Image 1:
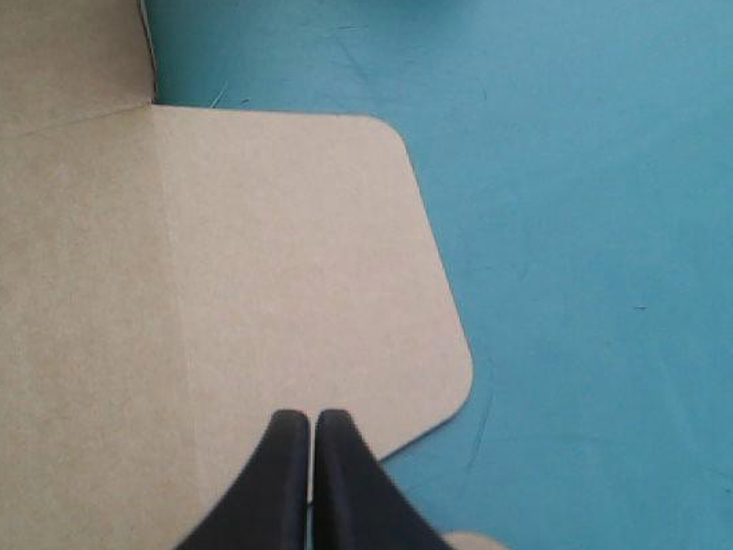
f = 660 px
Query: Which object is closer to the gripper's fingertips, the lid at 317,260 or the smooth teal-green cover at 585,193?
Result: lid
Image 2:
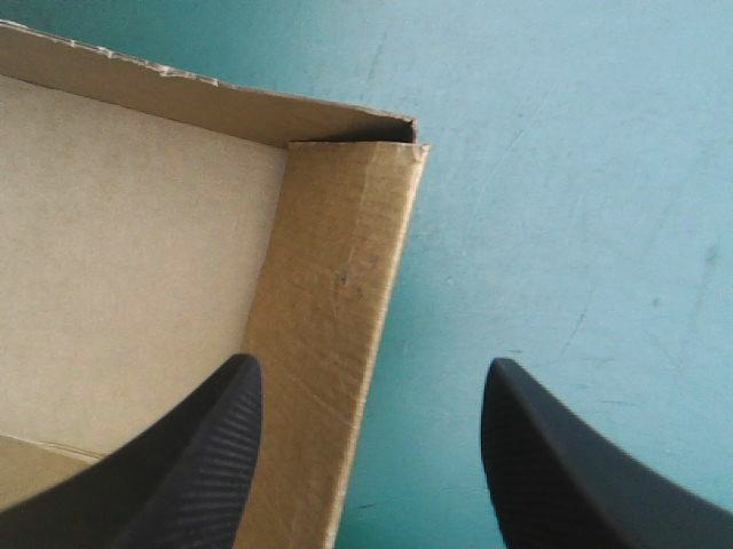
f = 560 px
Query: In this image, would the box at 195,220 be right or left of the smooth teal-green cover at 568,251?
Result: left
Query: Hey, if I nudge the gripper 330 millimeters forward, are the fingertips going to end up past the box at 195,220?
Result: Yes
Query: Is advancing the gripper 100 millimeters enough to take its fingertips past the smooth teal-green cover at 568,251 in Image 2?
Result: No
